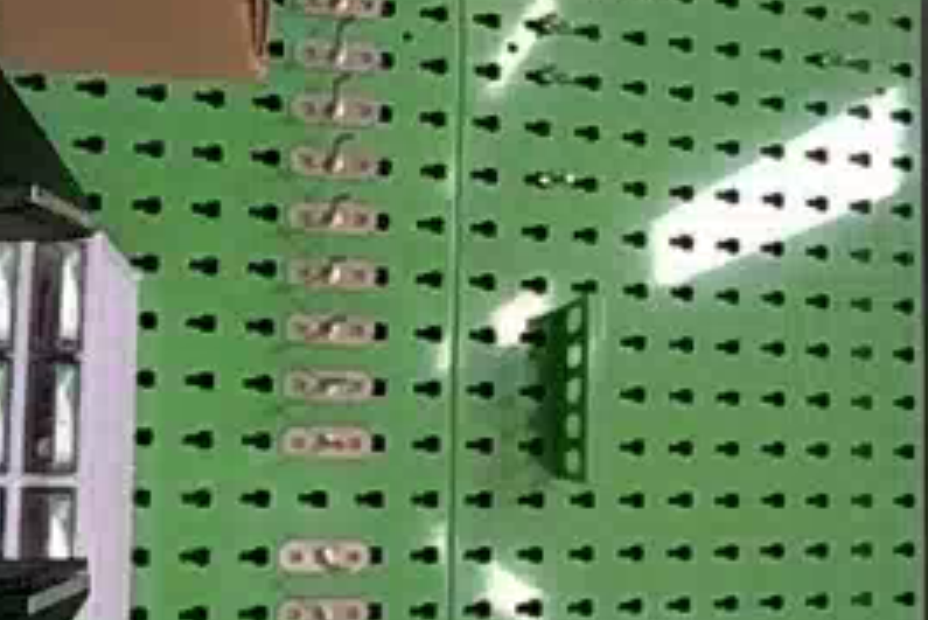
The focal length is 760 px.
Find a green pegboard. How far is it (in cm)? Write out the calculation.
Pixel: (642, 148)
Edge pixels: (141, 392), (919, 392)
Size in pixels = 919 - 141 = 778 px
True size ≈ 84.8 cm
Depth = focal length × true size / size in pixels = 760 × 84.8 / 778 = 82.8 cm
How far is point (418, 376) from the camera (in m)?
0.77
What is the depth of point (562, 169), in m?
0.80
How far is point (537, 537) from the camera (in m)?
0.78
